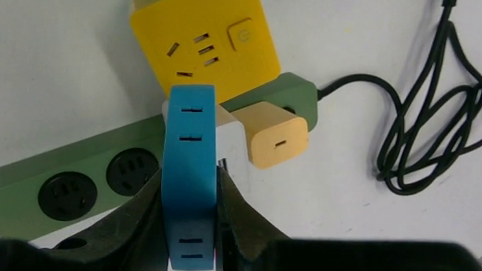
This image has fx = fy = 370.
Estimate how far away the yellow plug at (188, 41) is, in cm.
16.9
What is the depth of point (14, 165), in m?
0.241
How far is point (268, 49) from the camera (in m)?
0.178
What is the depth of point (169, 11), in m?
0.160
